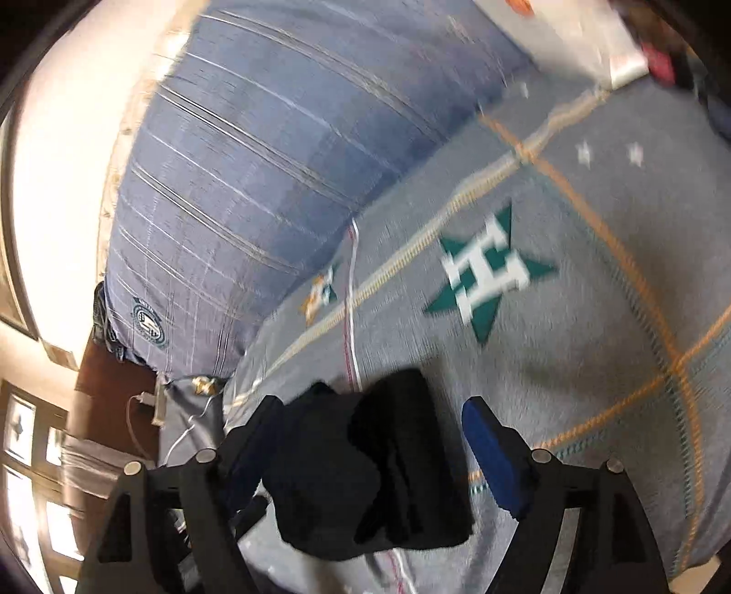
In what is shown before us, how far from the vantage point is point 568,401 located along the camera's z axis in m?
0.123

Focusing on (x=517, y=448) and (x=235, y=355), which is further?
(x=235, y=355)

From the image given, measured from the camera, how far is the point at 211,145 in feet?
1.021

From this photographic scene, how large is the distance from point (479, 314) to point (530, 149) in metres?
0.157

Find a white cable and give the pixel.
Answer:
(130, 417)

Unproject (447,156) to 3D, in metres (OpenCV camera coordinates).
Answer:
(0.089, -0.188, 0.272)

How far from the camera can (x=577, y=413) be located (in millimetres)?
116

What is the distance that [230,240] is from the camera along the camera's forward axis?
41.8 centimetres

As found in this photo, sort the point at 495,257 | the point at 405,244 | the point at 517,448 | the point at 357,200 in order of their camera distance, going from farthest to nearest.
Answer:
the point at 357,200 > the point at 405,244 > the point at 495,257 > the point at 517,448

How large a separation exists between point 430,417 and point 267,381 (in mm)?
332

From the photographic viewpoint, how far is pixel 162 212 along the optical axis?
1.251 ft

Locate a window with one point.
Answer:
(28, 480)

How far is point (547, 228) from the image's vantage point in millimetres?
157

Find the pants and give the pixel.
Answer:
(366, 466)

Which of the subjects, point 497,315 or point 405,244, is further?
point 405,244

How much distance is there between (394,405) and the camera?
19.3 cm

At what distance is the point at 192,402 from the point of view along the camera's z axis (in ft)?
2.107

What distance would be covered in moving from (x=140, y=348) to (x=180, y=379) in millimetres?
168

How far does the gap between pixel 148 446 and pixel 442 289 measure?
982 mm

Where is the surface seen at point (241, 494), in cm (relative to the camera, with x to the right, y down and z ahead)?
(-4.0, 5.4, 6.8)
